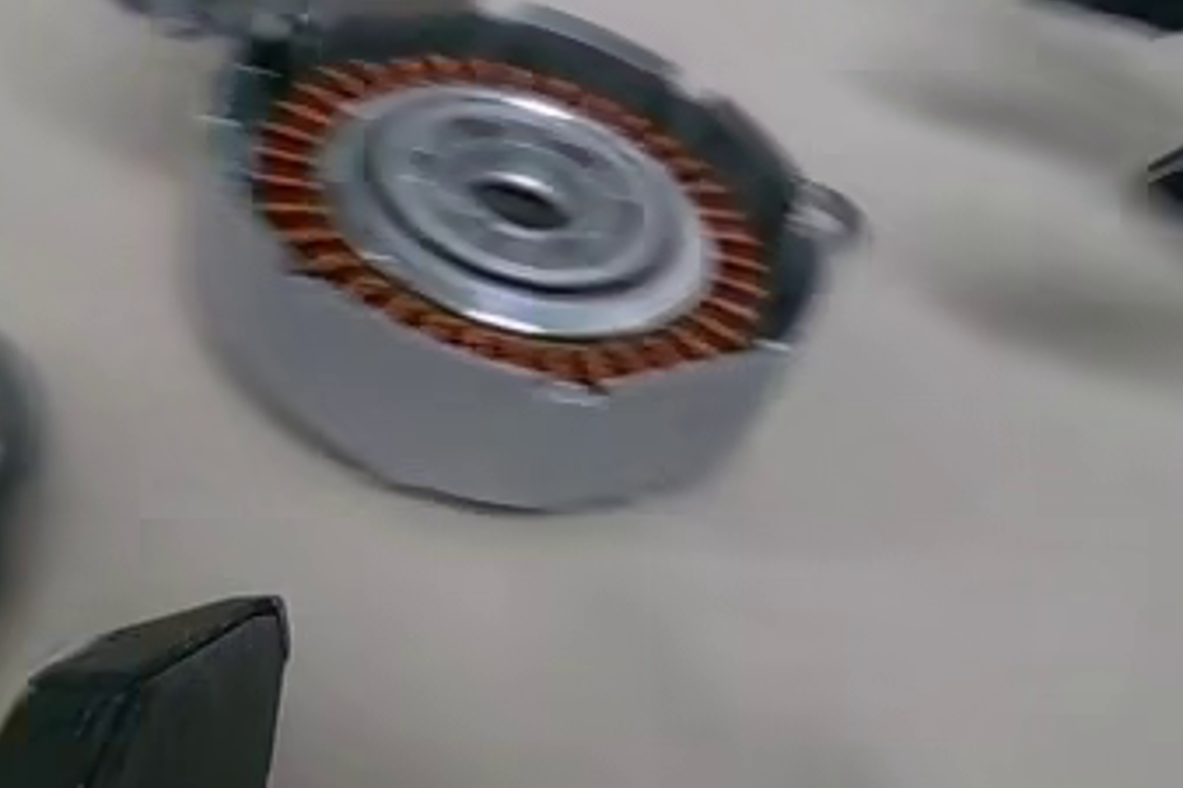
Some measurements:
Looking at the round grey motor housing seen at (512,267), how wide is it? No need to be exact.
8 cm

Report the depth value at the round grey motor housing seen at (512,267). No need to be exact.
17 cm

